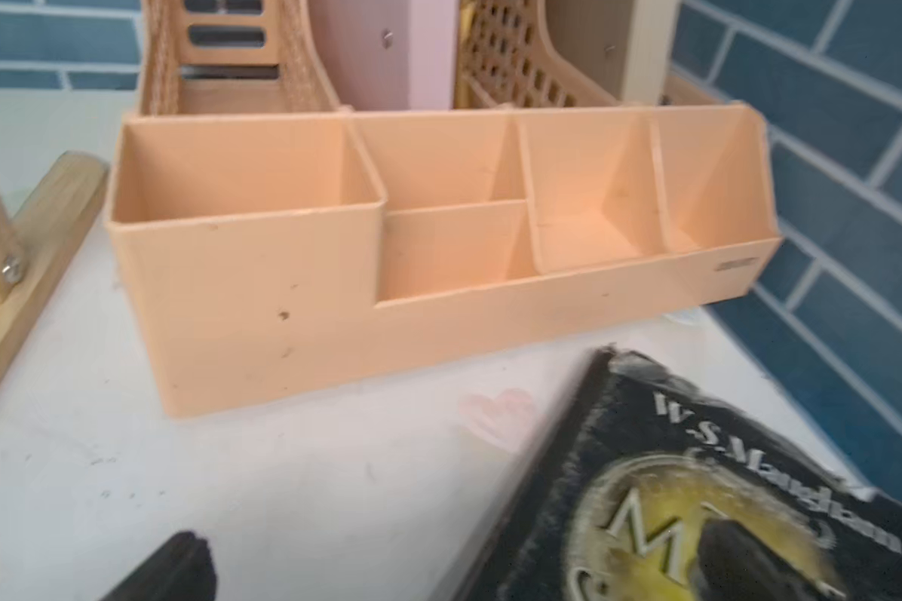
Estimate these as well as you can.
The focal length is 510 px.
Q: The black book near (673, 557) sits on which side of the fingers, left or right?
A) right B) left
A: A
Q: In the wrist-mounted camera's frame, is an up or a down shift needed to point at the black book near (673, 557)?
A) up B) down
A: B
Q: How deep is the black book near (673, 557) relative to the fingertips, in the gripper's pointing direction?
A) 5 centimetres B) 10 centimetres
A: A
